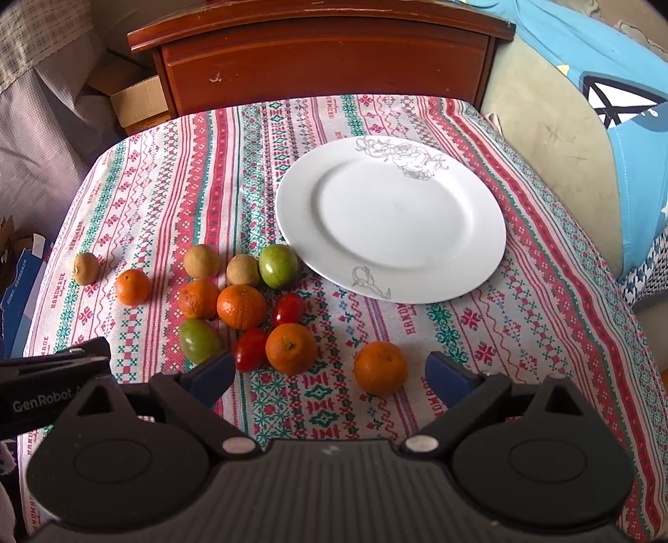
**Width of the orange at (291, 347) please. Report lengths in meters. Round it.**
0.03 meters

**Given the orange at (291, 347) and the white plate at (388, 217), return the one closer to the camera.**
the orange

